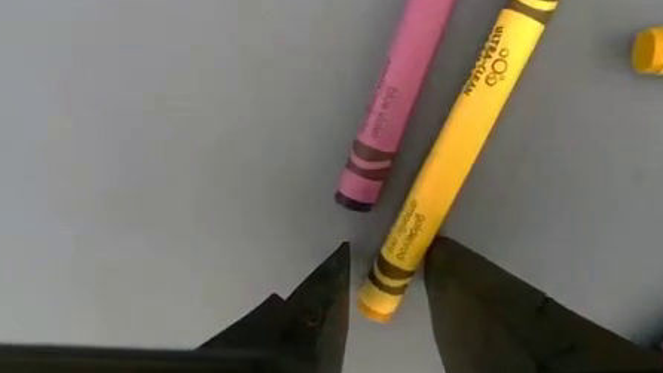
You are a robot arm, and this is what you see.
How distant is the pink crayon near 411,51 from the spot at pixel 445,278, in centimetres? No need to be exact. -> Estimated: 4 cm.
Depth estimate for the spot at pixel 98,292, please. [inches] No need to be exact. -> 4 in.
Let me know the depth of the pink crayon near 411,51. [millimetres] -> That's 86 mm.
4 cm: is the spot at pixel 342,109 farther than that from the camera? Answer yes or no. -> yes
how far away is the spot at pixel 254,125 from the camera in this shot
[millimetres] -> Its depth is about 98 mm.
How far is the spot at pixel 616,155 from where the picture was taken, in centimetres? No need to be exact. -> 9 cm from the camera.
